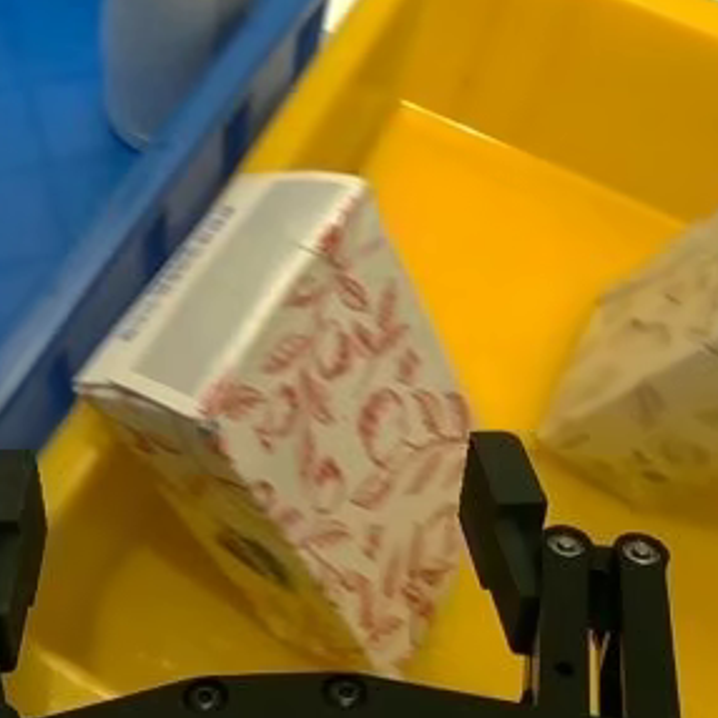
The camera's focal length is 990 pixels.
From the image, the width of the red-floral box at (277, 380) is estimated at 7 centimeters.
Along the camera's viewing axis, the deep yellow bin at (546, 106) is 31 centimeters out.
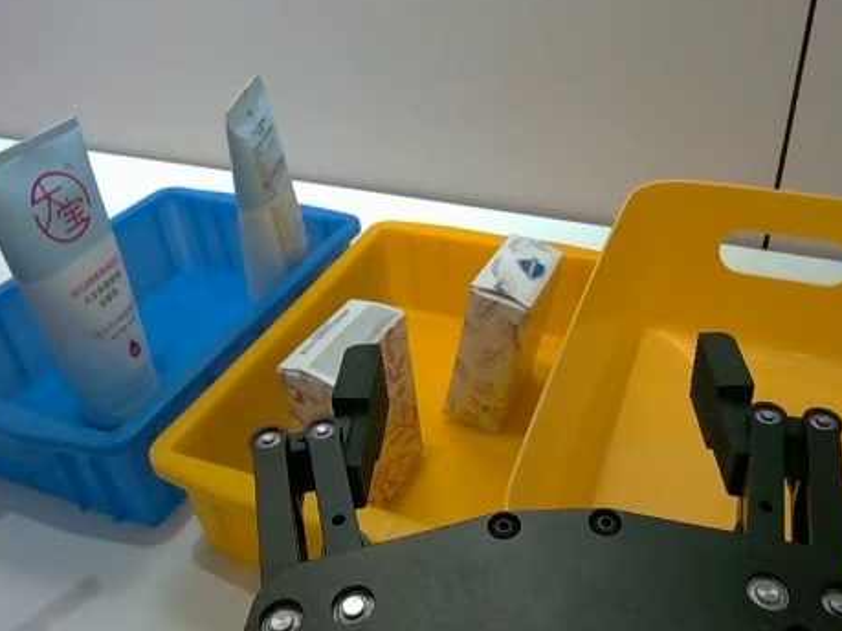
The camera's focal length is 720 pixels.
From the image, the width of the red round logo at (61, 202) is estimated at 3 centimeters.
Along the camera's viewing axis, the red round logo at (61, 202) is 36 centimeters out.
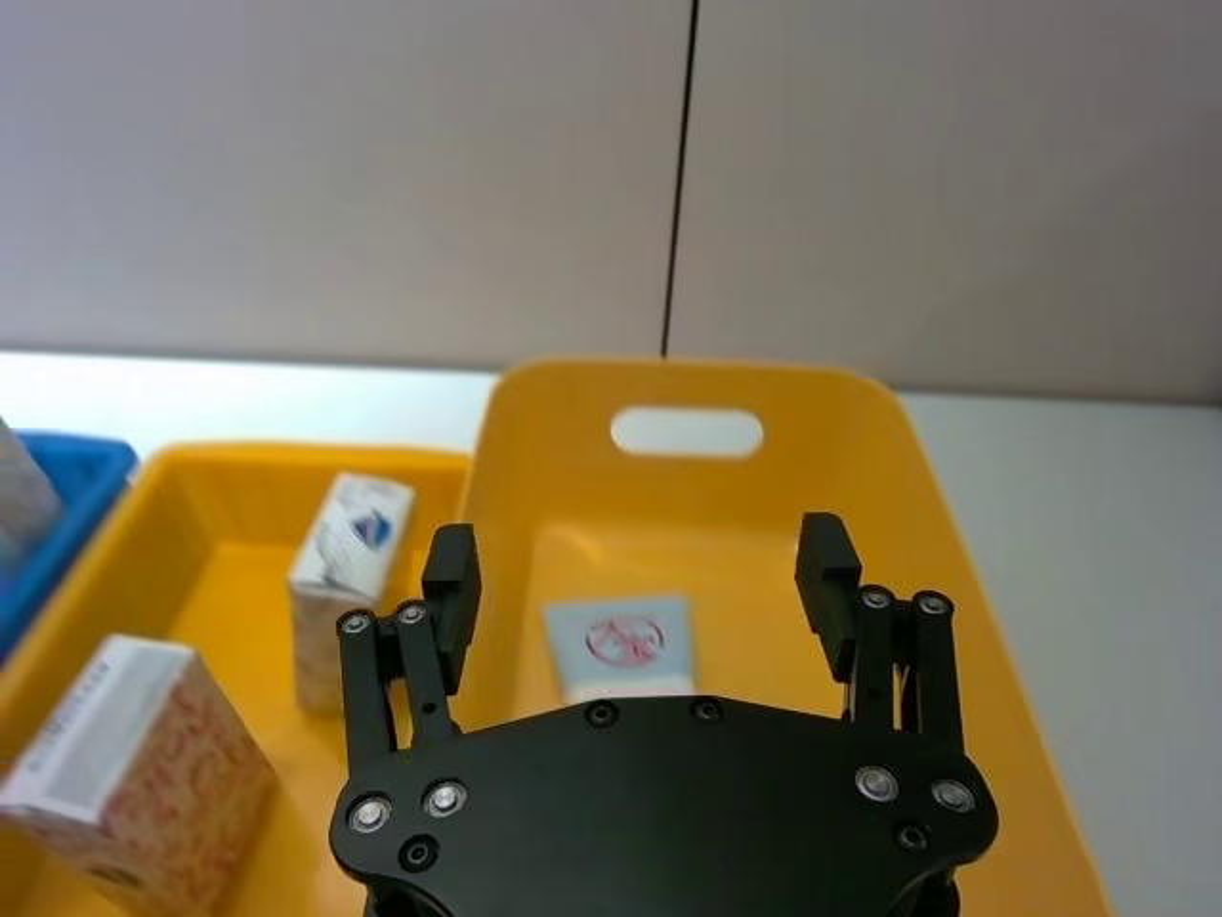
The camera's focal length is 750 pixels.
Along the camera's viewing axis, the deep yellow bin at (188, 562) is 41 centimeters out.
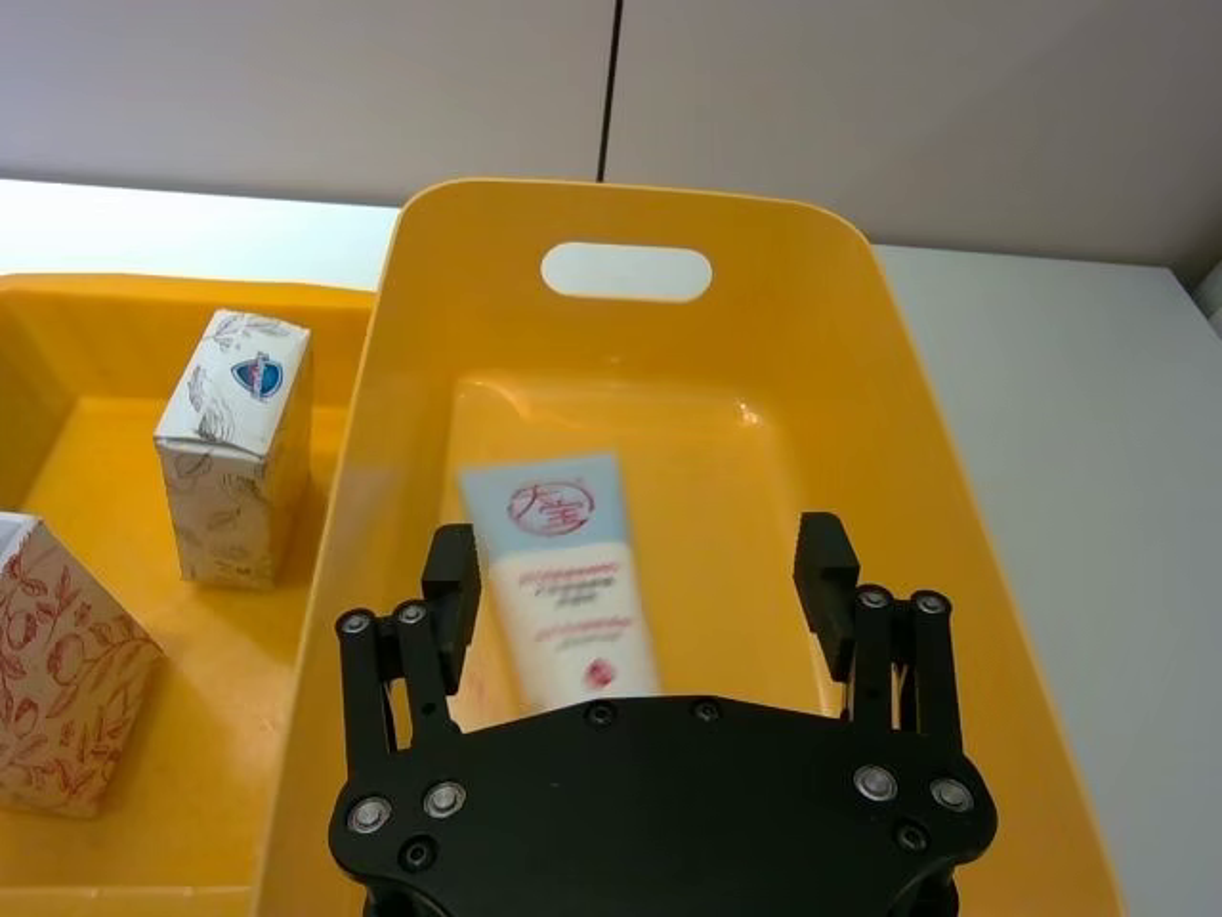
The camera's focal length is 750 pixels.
Along the camera's viewing axis, the deep yellow bin at (766, 400) is 42 centimeters out.
